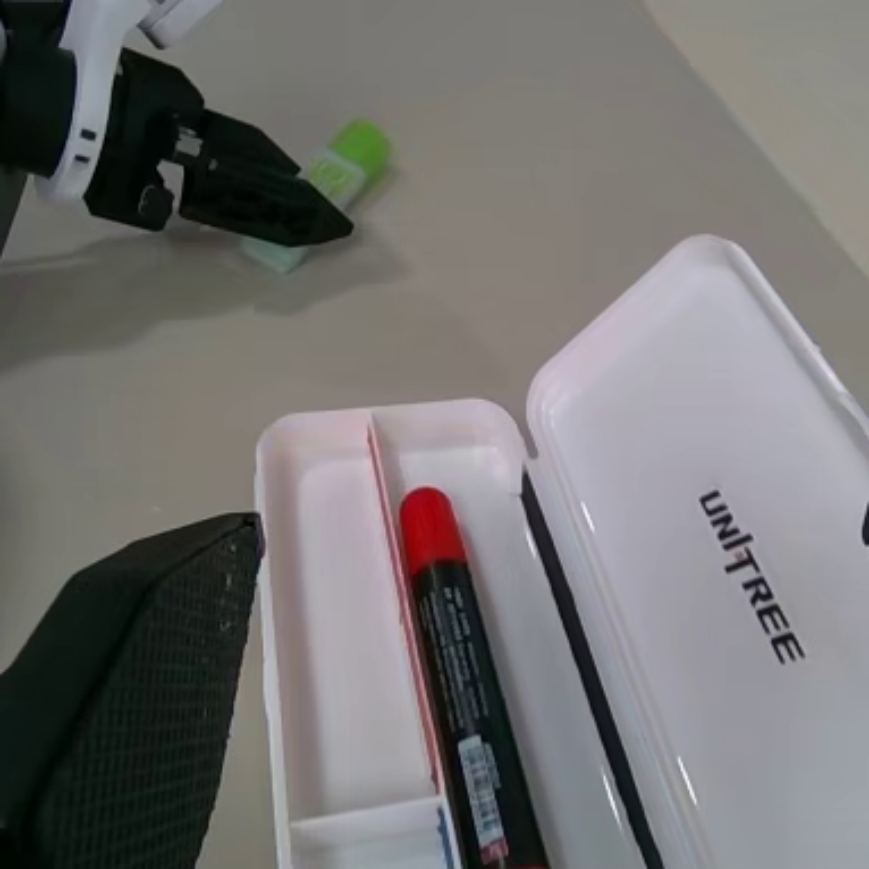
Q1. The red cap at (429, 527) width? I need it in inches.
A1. Approx. 0.7 inches.

